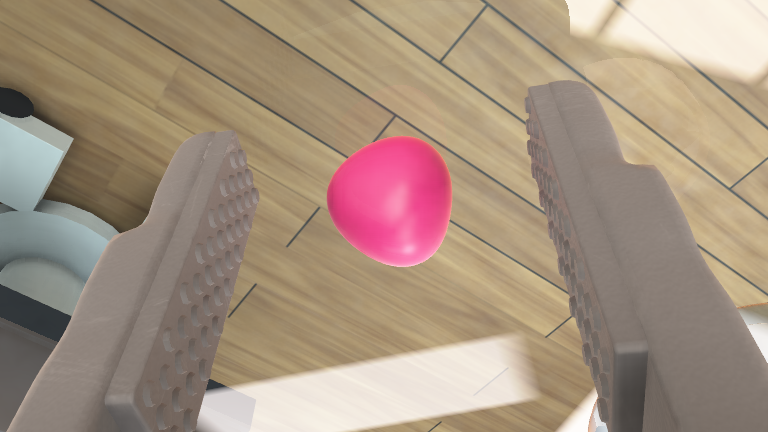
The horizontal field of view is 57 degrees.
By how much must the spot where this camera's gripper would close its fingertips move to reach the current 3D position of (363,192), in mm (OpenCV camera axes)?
(-4, 14, -21)

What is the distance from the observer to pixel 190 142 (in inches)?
4.77

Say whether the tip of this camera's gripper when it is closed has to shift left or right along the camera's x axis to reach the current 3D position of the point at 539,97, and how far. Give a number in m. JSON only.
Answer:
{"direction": "right", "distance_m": 0.025}

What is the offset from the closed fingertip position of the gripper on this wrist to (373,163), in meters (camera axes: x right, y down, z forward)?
(-0.002, 0.010, -0.021)

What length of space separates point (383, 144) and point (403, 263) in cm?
2.0

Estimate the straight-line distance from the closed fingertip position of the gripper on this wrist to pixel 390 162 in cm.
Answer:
2.4

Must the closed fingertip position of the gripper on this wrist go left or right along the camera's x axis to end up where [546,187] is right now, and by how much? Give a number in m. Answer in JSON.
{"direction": "right", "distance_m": 0.024}

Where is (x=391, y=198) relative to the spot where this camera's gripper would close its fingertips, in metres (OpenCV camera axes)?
(0.001, 0.015, -0.023)

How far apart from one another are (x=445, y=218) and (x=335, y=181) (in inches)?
0.76

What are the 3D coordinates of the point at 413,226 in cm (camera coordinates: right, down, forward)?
(0.5, 0.2, 11.2)

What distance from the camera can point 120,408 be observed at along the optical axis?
0.253ft

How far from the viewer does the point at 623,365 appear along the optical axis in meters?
0.072

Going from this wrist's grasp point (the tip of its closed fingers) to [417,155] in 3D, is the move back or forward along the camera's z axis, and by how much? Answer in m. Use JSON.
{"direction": "back", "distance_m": 0.020}

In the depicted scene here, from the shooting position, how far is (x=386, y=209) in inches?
4.37

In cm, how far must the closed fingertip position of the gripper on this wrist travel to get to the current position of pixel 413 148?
2.1

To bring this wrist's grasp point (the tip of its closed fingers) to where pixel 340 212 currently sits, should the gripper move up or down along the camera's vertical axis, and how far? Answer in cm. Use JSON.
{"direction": "down", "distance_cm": 1.8}

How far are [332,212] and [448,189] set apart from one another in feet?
0.065

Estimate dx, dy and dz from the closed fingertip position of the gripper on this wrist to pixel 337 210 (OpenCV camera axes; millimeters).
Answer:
(-8, 17, -18)
